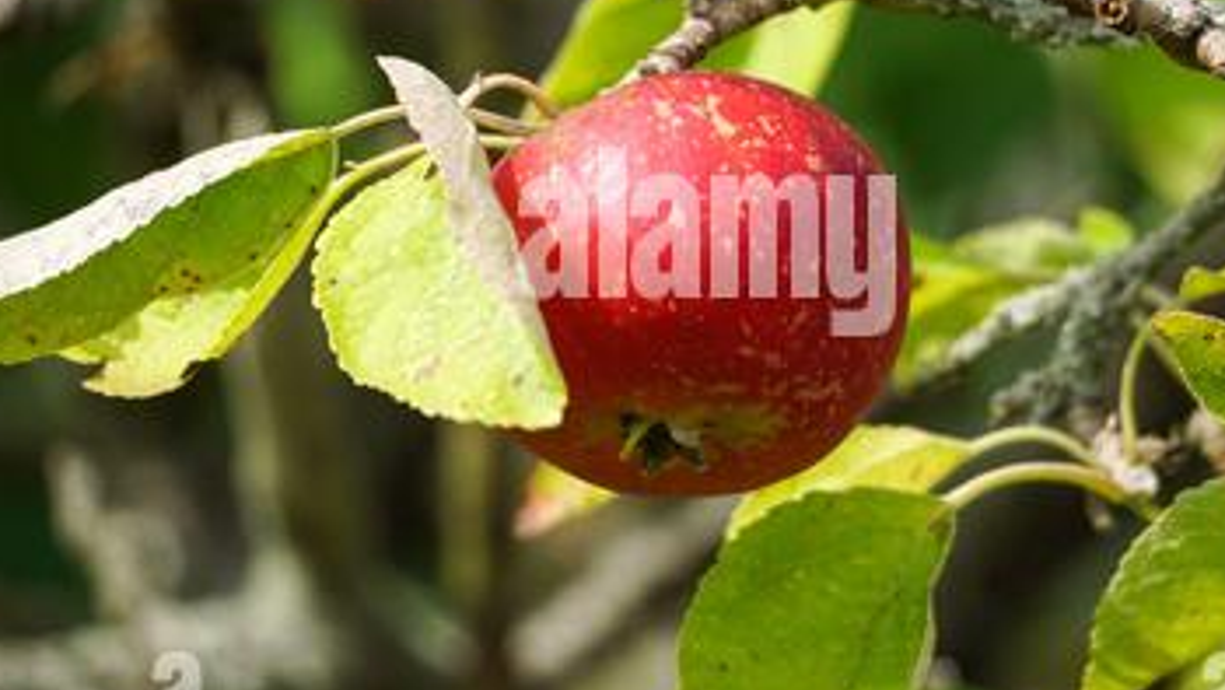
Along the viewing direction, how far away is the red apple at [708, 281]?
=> 674 mm
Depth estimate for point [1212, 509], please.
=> 718 mm
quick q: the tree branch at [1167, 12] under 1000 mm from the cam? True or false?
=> true
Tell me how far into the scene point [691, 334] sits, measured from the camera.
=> 677 mm
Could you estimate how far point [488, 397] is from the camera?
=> 632 mm
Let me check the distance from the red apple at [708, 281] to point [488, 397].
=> 56 mm
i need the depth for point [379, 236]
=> 667 mm
